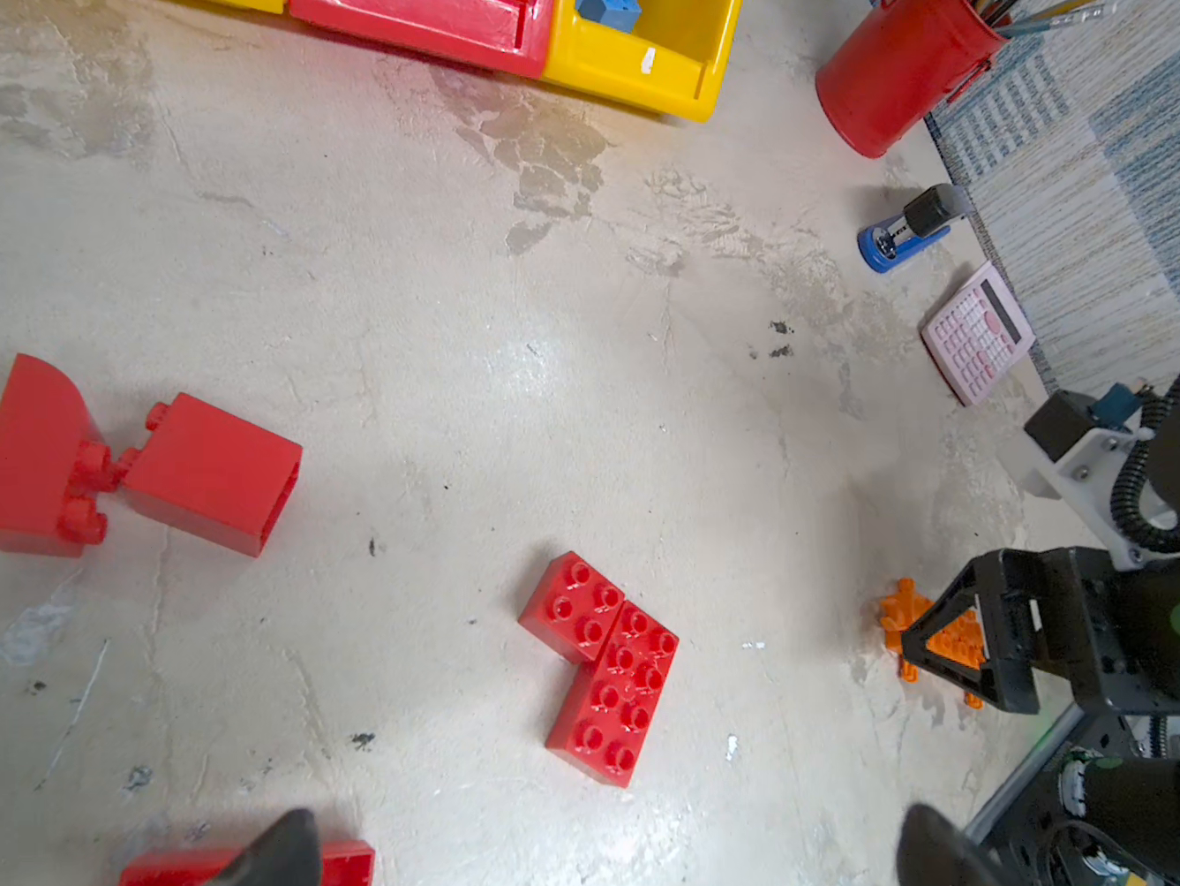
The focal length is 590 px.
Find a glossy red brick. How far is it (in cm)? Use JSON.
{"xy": [573, 608], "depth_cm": 24.0}
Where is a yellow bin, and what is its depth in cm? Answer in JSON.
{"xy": [661, 66], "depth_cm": 34.5}
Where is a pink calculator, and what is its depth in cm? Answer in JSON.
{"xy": [979, 336], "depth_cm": 51.0}
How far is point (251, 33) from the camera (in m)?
0.268
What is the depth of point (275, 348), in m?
0.235
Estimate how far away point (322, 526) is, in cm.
22.5
